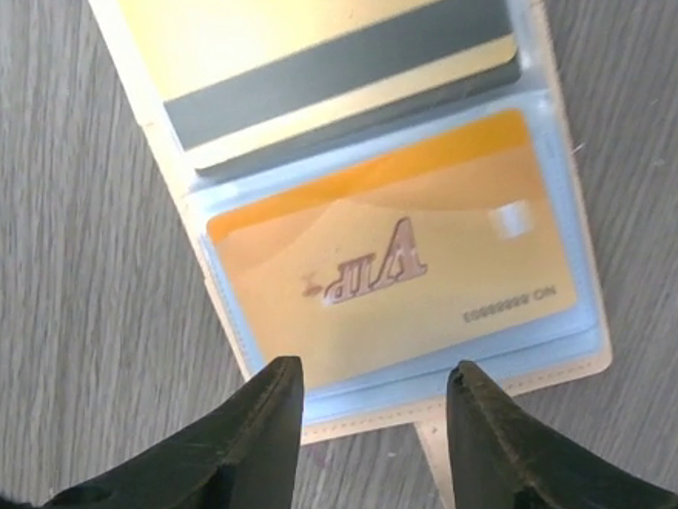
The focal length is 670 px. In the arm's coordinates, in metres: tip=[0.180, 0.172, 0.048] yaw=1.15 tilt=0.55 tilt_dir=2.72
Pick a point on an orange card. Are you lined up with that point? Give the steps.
Orange card: pixel (401, 259)
Going straight down, the gripper lands at: (371, 322)
Error right in the image ~ 0.007 m
Error up in the image ~ 0.018 m
Image right, in the arm's axes = (cos(yaw), sin(yaw)) = (cos(1.15), sin(1.15)) = (0.408, 0.913)
Image up, in the arm's axes = (-sin(yaw), cos(yaw)) = (-0.913, 0.408)
Move = error right * image right + error up * image up = 0.007 * (0.408, 0.913) + 0.018 * (-0.913, 0.408) = (-0.014, 0.014) m
New position = tip + move = (0.180, 0.172) + (-0.014, 0.014) = (0.166, 0.186) m
Distance to move = sqrt((-0.014)**2 + 0.014**2) = 0.01980 m
Lined up (within 0.02 m)? 0.01980 < 0.02, so yes
